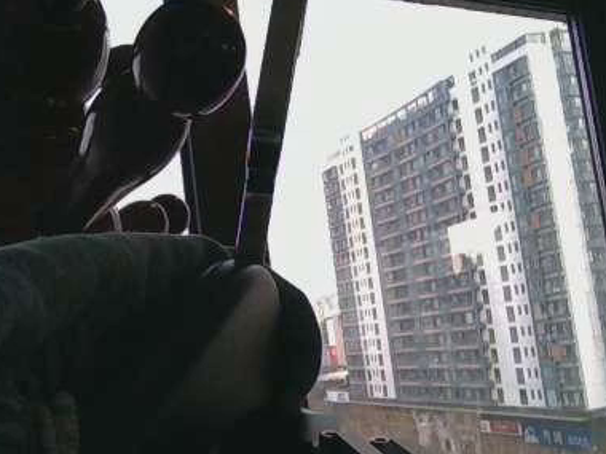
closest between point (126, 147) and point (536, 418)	point (126, 147)
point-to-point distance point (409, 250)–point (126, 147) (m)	1.52
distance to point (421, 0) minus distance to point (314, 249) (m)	0.28
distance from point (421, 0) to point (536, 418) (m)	1.19
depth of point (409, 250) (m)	1.66
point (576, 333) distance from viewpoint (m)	1.85
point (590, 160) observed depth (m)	1.99
